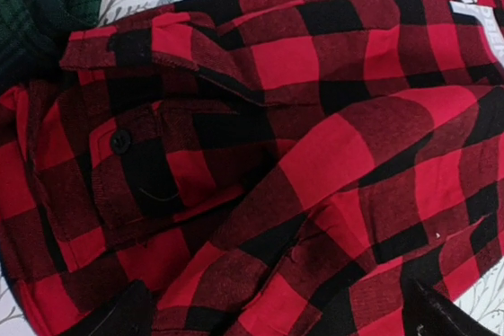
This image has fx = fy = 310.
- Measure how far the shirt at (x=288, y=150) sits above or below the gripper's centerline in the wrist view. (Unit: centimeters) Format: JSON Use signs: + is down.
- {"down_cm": -2.5}
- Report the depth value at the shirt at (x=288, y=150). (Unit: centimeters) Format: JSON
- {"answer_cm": 14.0}
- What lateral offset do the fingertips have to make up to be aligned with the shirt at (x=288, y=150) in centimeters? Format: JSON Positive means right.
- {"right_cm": 0.5}
